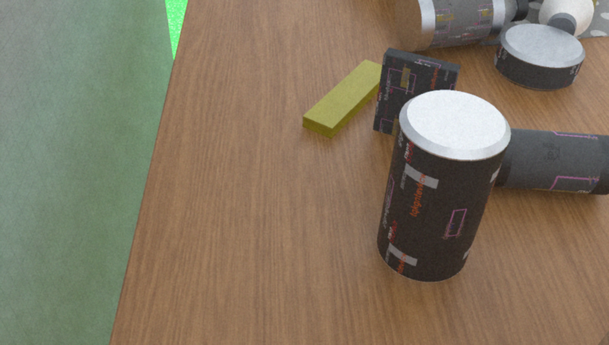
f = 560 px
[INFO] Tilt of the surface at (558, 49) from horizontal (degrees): 0°
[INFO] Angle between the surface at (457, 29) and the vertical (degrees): 4°
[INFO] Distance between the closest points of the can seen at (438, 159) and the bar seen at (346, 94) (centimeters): 10.8cm
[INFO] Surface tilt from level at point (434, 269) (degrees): 90°
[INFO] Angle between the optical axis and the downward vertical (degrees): 47°
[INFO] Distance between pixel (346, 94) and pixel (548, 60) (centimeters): 20.3cm
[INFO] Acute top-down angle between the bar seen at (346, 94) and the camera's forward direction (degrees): 31°
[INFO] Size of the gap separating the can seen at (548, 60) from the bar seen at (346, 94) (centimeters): 11.6cm
